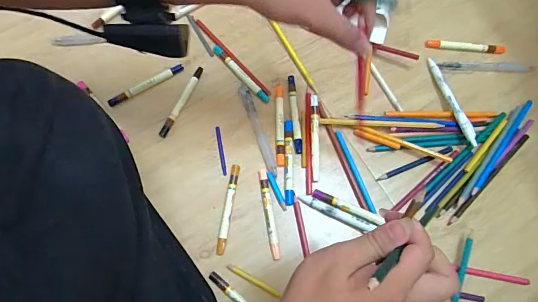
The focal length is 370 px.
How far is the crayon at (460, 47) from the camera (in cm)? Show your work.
Edge pixels: (424, 43), (505, 50)
Physical size ≈ 11.4 cm
Apparent size = √((505 − 424)² + (50 − 43)²) = 81 px
Depth = focal length × physical size / apparent size = 370 × 11.4 / 81 = 52.1 cm
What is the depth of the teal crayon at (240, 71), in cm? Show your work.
Edge pixels: (213, 47), (268, 102)
Physical size ≈ 10.7 cm
Apparent size = √((268 − 213)² + (102 − 47)²) = 78 px
Depth = focal length × physical size / apparent size = 370 × 10.7 / 78 = 50.8 cm
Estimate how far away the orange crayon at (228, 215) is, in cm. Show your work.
Edge pixels: (236, 164), (219, 255)
Physical size ≈ 11.3 cm
Apparent size = √((236 − 219)² + (255 − 164)²) = 93 px
Depth = focal length × physical size / apparent size = 370 × 11.3 / 93 = 45.0 cm
